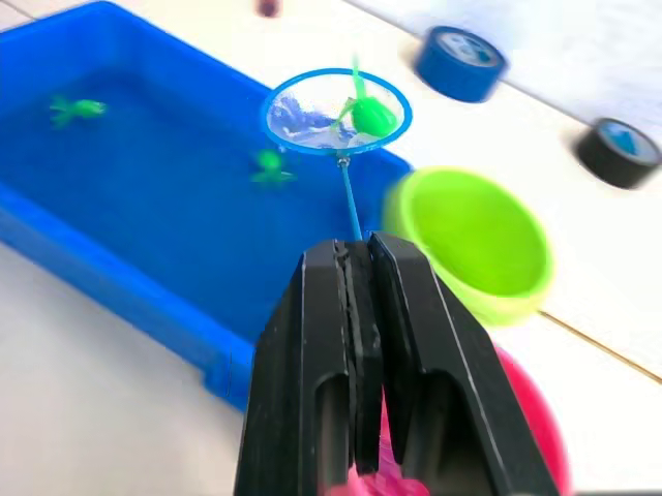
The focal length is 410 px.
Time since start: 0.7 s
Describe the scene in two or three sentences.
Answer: A black gripper holds a small blue-rimmed net with a bright green object in it, above a light surface. On the left is a blue tray with small green objects inside, and a lime green cup and a pink container are near the gripper. Two rolls of tape, one blue and one black, sit at the upper right.
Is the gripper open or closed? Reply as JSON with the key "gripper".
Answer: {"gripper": "closed"}
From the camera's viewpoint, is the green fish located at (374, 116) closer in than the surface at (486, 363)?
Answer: Nope.
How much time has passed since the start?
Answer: 0.7 s have passed since the start.
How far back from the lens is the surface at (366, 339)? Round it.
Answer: Roughly 6 cm.
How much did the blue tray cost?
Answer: Can't tell from the photo.
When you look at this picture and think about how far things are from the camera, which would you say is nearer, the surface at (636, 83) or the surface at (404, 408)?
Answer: The surface at (404, 408).
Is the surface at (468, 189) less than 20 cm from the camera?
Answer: Nope.
